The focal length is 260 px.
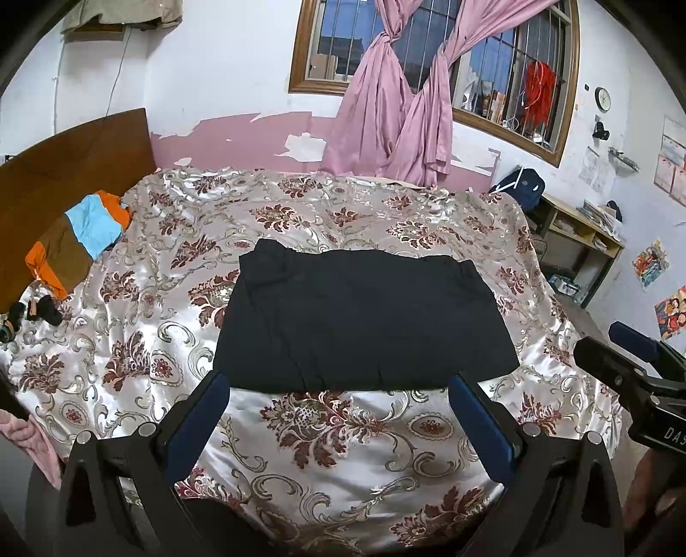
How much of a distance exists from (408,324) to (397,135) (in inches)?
46.82

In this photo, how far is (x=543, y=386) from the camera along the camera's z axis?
49.2cm

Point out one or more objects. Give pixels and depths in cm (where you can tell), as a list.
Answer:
- shiny floral cover [129,364]: 41.1 cm
- backpack [521,187]: 116.1 cm
- wooden headboard [64,159]
- black garment [365,321]: 39.8 cm

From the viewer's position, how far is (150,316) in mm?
480

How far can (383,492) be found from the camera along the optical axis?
1.028ft

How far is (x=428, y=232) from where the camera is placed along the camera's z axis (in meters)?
0.791

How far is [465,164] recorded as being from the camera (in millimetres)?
1288

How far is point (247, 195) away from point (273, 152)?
18.04 inches

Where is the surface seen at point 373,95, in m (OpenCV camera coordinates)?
(0.176, -1.003, 1.015)

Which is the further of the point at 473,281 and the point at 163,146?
the point at 163,146

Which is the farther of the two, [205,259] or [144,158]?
[144,158]

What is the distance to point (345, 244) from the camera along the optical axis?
80.0 cm

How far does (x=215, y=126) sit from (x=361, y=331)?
4.753 ft

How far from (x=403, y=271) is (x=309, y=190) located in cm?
74.9

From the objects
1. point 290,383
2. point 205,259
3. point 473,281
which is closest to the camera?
point 290,383

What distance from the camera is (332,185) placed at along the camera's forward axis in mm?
1094

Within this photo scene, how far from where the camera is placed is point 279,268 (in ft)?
1.528

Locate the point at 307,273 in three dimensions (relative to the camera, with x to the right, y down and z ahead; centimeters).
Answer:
(-5.4, -4.4, 46.3)
